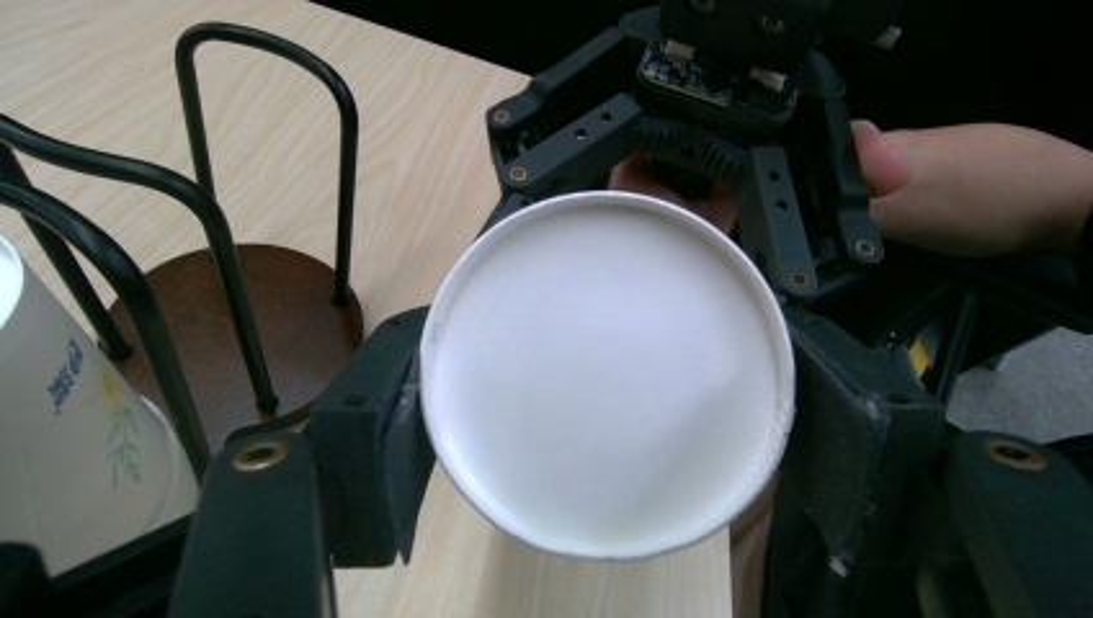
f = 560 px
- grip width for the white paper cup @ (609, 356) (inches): 2.1
